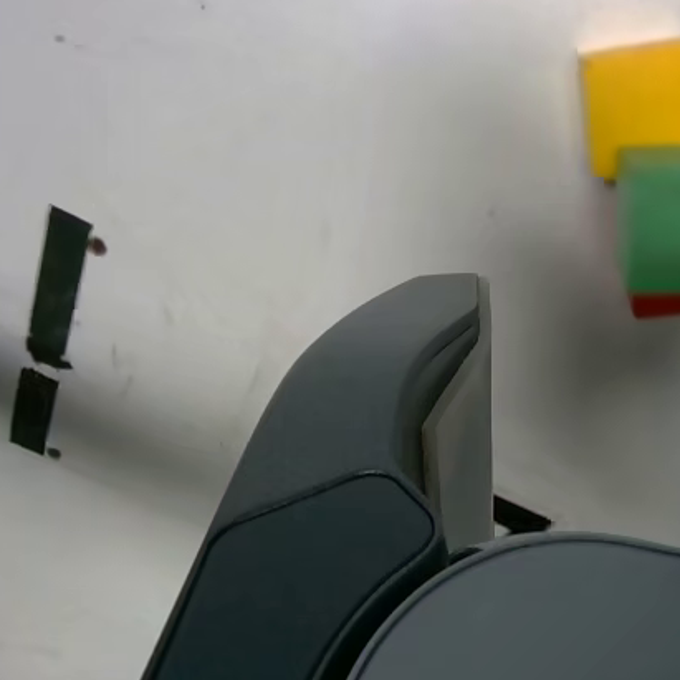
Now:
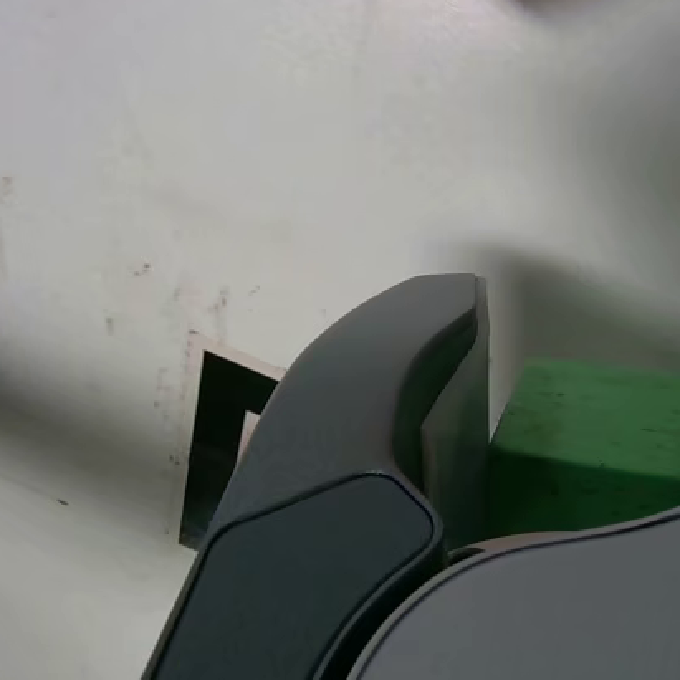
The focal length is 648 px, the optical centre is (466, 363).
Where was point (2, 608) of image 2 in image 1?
[131, 624]
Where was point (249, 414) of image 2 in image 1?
hidden
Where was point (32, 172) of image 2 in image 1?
[317, 331]
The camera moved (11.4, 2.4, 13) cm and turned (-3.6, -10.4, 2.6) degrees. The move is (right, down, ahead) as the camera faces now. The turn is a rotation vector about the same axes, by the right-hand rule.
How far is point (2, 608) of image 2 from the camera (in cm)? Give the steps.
In image 1: (131, 624)
Lens distortion: small
Without the rotation = (131, 624) rotated by (3.6, 10.4, -2.6) degrees = (284, 573)
Shift in x = 284 - 2 = 282 px
Pixels from centre = 284 - 466 = -182 px
Depth = (focal length · move right - pixels from centre · move ahead) / shift = (648 · 11.4 - (-182) · 13) / 282 = (7387.2 - (-2366)) / 282 = 9753.2 / 282 = 34.6 cm
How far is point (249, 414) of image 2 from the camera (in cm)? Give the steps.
In image 1: hidden, so can't triangulate
Estimated depth ≈ 22.8 cm
